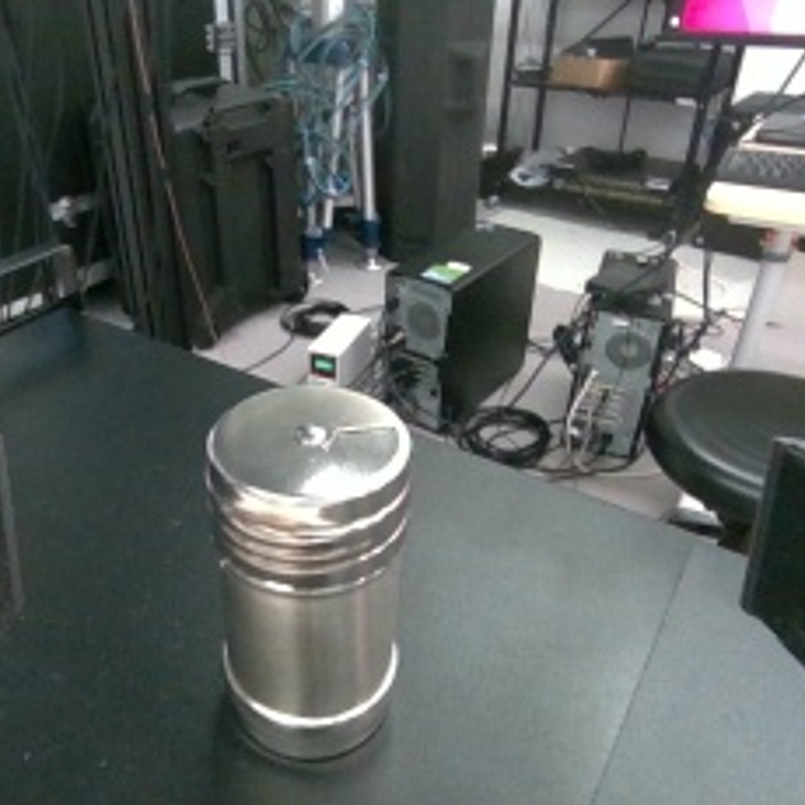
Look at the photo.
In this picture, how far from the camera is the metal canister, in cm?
14.9 centimetres, roughly.

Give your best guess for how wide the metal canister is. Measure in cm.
Approximately 3.6 centimetres.

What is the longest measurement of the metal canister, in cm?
Approximately 8.6 centimetres.

